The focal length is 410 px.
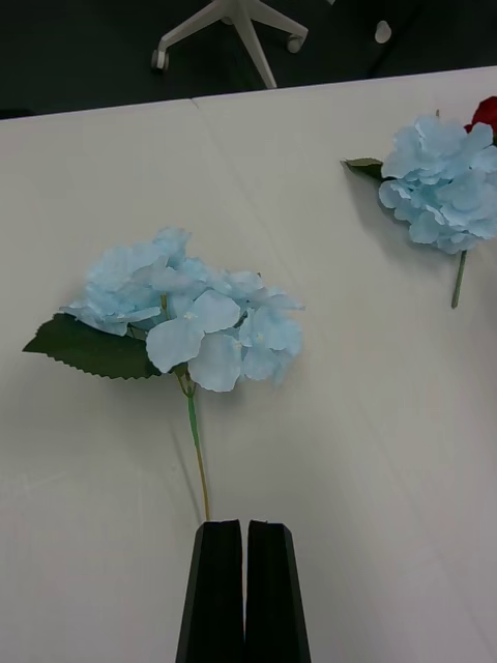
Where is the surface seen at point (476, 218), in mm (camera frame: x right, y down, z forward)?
(257, -127, 449)

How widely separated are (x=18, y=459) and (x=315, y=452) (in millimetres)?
238

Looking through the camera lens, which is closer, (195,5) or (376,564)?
(376,564)

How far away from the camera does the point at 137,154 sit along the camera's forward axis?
1.279 ft

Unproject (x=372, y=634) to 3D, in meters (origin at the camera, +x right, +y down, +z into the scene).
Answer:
(0.105, 0.253, 0.336)

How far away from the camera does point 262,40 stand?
1619mm

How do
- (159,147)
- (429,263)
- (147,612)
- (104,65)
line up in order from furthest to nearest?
(104,65) > (429,263) > (159,147) > (147,612)

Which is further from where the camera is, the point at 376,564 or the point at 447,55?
the point at 447,55

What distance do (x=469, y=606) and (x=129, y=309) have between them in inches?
16.19

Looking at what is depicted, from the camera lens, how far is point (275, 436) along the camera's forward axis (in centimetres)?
35.6

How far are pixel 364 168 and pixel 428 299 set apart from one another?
18.0cm

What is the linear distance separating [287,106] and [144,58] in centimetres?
114.8

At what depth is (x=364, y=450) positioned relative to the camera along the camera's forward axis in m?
0.39

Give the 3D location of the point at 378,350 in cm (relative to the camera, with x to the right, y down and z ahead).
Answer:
(13.9, 2.0, 42.9)

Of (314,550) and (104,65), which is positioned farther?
(104,65)

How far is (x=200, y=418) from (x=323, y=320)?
162 mm

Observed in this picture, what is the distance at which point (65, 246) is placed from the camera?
1.107 ft

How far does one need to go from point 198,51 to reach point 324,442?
5.155 ft

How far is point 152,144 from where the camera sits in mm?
400

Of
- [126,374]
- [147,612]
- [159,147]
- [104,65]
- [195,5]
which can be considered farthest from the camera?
[195,5]

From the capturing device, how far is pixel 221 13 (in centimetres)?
138.1

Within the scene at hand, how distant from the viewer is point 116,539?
28.8 centimetres

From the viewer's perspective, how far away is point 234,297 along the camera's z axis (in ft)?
0.92
